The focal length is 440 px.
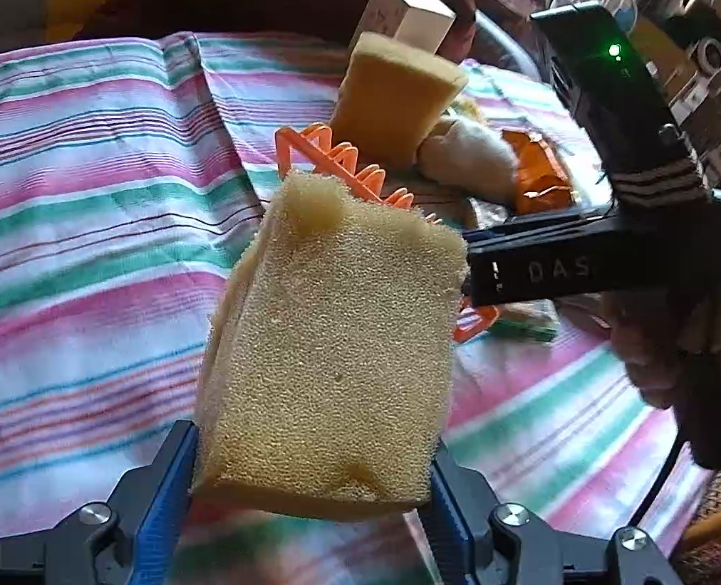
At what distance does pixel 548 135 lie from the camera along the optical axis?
18.72 inches

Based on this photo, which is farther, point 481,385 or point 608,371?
point 608,371

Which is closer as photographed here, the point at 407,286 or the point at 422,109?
the point at 407,286

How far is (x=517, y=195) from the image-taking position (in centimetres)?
30.9

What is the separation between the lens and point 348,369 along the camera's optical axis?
0.284ft

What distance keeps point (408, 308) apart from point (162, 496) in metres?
0.065

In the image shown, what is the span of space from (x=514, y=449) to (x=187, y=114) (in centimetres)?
29.2

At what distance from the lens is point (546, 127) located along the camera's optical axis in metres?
0.488

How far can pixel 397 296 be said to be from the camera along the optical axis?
3.73 inches

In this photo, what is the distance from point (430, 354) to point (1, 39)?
0.907 m

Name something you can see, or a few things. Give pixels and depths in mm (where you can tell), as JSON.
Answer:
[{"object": "pale yellow sponge", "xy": [326, 356], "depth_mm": 86}, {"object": "striped bedspread", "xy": [27, 214], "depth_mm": 178}, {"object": "rack", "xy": [348, 164]}]

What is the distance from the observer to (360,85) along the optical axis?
0.867 feet

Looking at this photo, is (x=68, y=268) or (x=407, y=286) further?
(x=68, y=268)

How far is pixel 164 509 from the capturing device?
0.073 m

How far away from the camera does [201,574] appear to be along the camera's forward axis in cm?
13.1

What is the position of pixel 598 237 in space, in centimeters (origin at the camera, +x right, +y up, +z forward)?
(7.4, 1.7, 12.0)

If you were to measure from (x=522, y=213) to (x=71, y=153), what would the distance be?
307 millimetres

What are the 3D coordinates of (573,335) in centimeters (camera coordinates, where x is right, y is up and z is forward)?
(15.5, -2.9, 29.0)
